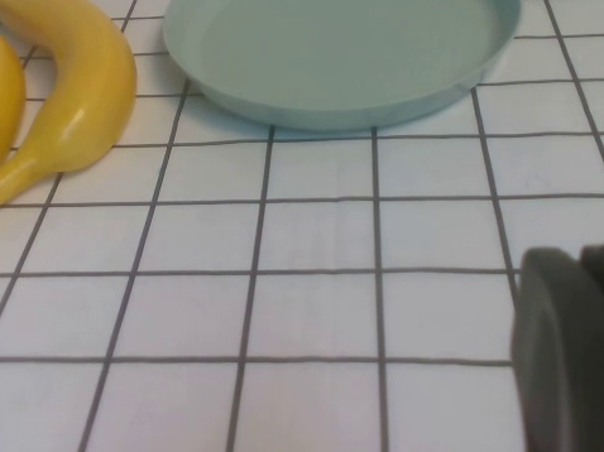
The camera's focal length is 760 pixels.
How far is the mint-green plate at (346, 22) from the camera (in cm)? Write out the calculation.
Actual size: about 19.9 cm
Edge pixels: (165, 40), (519, 18)
Size in pixels = sqrt((519 - 165)^2 + (40 - 18)^2) = 355 px
Distance from the camera = focal length * actual size / size in pixels = 760 * 19.9 / 355 = 42.6 cm
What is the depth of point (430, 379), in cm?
27.3
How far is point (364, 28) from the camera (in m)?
0.46
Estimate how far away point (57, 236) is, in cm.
35.2
